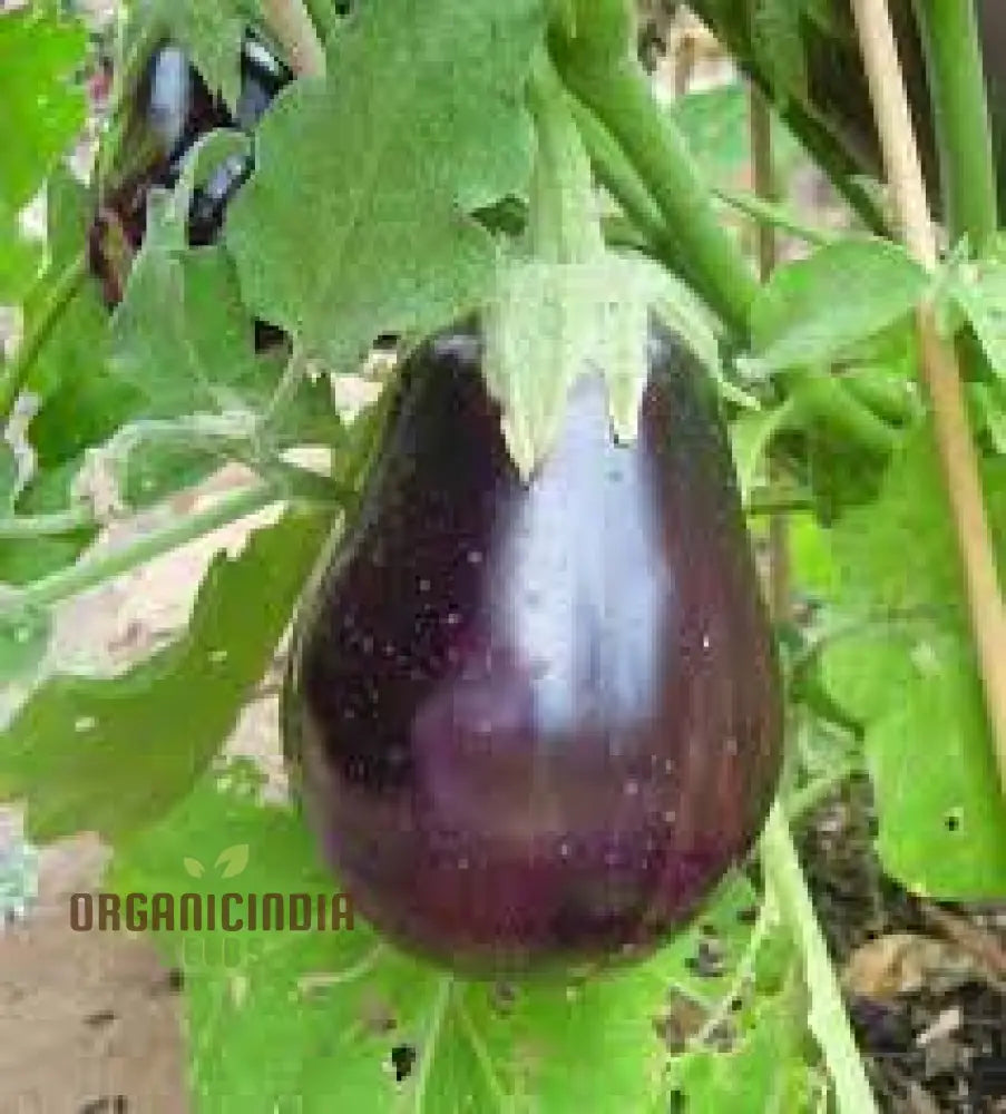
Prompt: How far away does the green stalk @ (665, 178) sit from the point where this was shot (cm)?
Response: Somewhere near 101.8 cm.

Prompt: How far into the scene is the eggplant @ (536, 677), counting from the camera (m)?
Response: Roughly 0.941 m from the viewpoint.

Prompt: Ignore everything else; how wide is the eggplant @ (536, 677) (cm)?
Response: I'd estimate 11.7 cm.

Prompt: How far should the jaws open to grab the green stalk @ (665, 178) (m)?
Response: I'd estimate 0.014 m.

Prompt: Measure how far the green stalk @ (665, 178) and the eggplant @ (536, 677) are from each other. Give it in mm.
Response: 150 mm or so.

